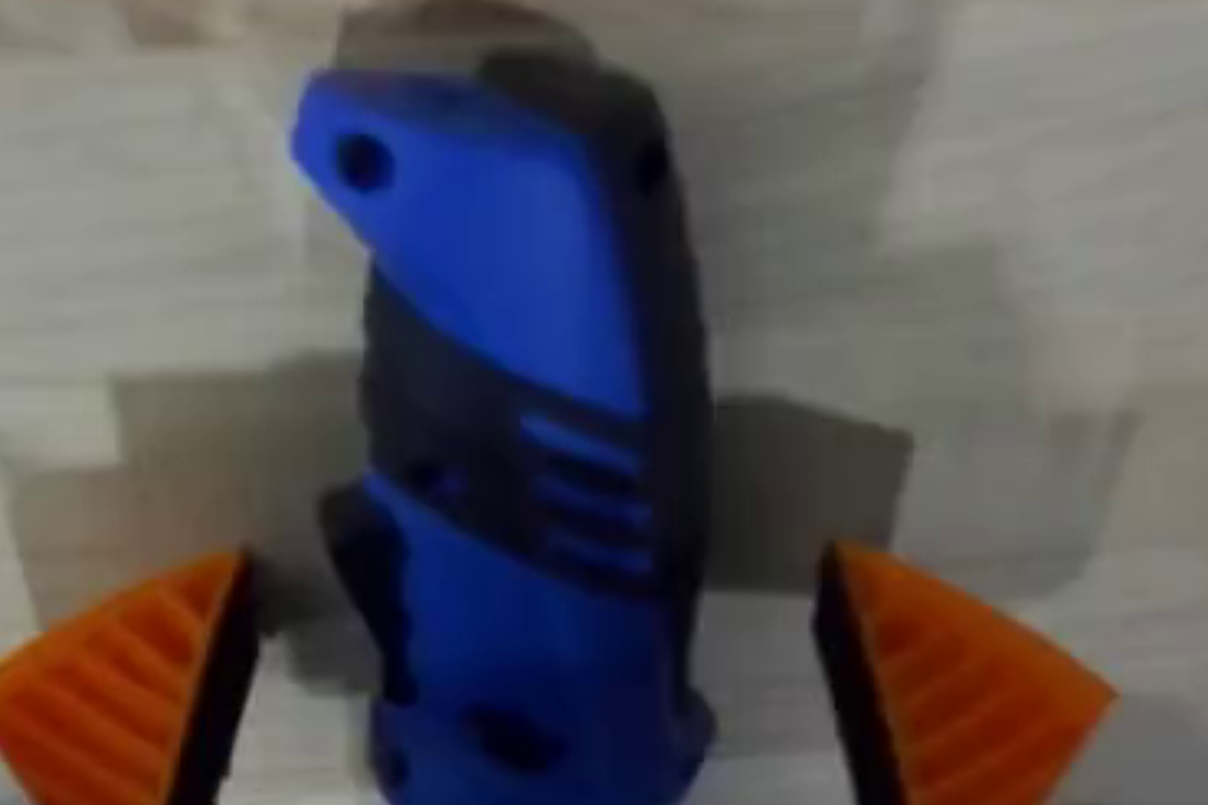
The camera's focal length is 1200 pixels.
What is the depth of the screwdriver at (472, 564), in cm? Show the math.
Real size: about 5.2 cm
Edges: (340, 574), (709, 547)
Apparent size = sqrt((709 - 340)^2 + (574 - 547)^2) = 370 px
Distance from the camera = focal length * real size / apparent size = 1200 * 5.2 / 370 = 16.9 cm
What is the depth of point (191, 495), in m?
0.191
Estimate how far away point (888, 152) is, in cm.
16.9
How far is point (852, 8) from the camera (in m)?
0.158
